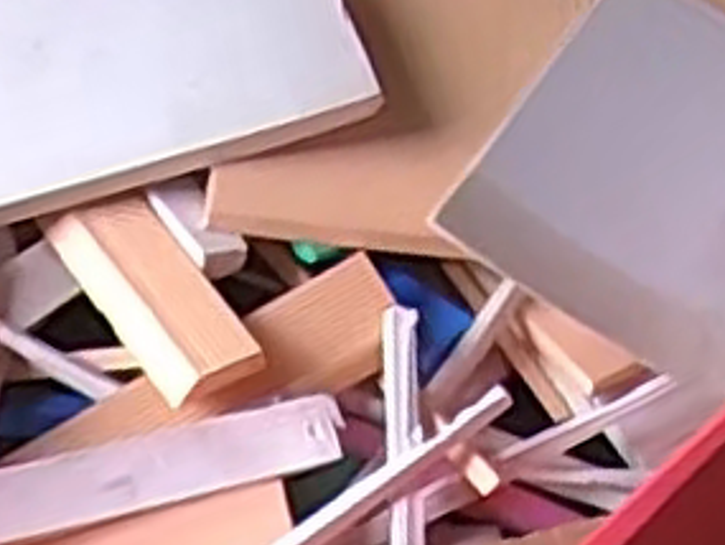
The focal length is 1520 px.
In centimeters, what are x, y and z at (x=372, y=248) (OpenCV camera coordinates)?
(0.4, -1.1, 66.4)

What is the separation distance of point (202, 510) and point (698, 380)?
219 mm

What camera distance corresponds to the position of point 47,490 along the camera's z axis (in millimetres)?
620

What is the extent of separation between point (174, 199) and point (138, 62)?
70 millimetres

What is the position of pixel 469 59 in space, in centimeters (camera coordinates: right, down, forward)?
(5.2, -10.2, 72.9)

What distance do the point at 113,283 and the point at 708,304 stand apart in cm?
26.3

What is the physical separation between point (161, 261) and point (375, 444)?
123 millimetres

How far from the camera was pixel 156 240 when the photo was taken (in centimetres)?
67.4

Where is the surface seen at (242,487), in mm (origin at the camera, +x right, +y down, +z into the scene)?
(-49, 88, 629)

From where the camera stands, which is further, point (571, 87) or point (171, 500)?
point (571, 87)

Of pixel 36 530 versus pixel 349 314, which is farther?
pixel 349 314

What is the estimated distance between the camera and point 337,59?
0.699 meters

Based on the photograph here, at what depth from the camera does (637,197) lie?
27.56 inches

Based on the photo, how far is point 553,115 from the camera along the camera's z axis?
0.710 m

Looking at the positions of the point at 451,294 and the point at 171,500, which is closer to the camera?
the point at 171,500

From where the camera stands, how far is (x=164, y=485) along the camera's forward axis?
2.057 feet

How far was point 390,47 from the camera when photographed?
0.731m

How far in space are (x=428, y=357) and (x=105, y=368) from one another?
14.2 centimetres

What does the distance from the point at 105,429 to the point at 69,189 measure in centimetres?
11.7

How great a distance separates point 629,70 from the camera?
2.442 ft

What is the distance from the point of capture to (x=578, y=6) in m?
0.772
